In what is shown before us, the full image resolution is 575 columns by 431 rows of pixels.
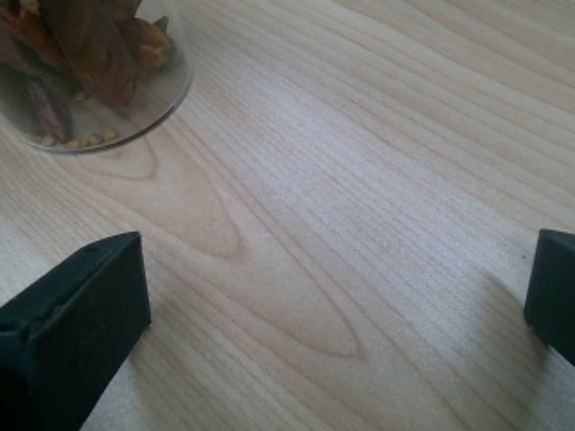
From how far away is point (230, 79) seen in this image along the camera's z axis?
0.132 metres

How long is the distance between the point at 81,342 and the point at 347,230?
67 millimetres

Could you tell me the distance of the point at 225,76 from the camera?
0.132 m

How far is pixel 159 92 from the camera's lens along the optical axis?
12.0 centimetres

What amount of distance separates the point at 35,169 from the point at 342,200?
91 millimetres

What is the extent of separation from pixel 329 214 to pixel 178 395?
0.190 ft

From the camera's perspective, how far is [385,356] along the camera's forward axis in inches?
3.56

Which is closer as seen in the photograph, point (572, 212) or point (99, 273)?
point (99, 273)

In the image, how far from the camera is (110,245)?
0.246 feet

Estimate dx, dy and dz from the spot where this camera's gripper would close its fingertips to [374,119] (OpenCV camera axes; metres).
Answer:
(0.016, -0.037, 0.010)

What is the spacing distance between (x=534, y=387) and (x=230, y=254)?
0.078m

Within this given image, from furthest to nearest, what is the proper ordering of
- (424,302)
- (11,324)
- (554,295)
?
1. (424,302)
2. (554,295)
3. (11,324)

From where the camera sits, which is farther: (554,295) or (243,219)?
(243,219)

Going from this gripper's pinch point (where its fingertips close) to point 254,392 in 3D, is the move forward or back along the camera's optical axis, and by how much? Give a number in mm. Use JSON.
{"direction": "back", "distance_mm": 24}

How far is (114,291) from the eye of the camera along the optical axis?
0.070 m

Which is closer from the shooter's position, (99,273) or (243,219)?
(99,273)

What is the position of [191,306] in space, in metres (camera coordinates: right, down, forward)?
(-0.024, 0.022, 0.097)

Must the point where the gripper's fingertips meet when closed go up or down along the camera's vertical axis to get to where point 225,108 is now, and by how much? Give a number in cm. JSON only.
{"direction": "up", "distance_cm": 4.1}

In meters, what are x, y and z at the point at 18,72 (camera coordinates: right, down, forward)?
(-0.067, -0.036, 0.099)

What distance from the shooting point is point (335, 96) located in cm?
12.7

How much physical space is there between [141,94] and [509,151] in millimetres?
111

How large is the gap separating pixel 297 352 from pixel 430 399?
1.23 inches

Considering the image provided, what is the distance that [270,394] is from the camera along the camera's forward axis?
87 mm

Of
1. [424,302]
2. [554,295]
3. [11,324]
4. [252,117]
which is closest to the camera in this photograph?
[11,324]

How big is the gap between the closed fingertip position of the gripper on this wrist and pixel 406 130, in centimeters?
4.2

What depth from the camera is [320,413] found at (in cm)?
8.5

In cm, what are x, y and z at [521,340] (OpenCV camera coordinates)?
(5.6, 3.0, 9.1)
